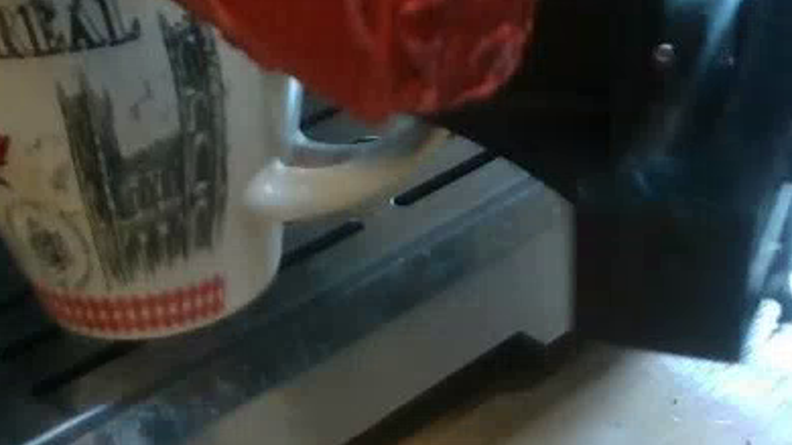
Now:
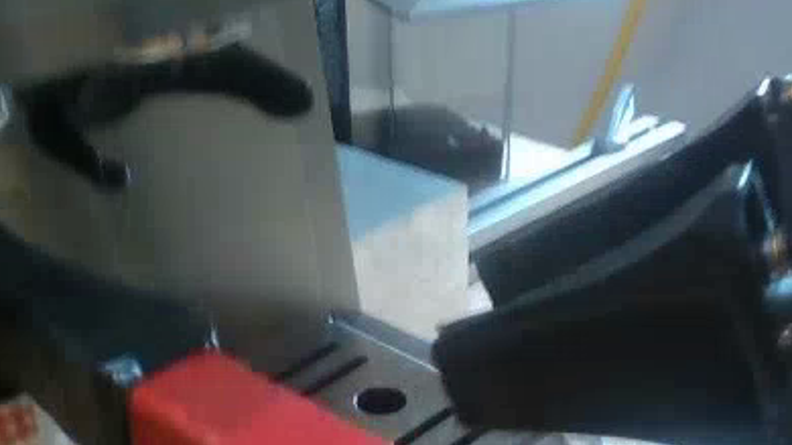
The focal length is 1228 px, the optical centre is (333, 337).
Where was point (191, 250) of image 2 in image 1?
out of view
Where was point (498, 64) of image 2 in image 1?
out of view
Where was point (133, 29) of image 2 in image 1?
out of view
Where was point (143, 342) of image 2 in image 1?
out of view
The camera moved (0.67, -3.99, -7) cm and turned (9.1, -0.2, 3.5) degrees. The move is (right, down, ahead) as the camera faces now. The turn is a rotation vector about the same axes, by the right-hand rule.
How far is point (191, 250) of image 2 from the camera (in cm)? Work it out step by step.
In image 1: out of view, so can't triangulate
Depth ≈ 45.7 cm
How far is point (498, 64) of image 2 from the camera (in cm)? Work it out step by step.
In image 1: out of view, so can't triangulate
Depth ≈ 79.0 cm
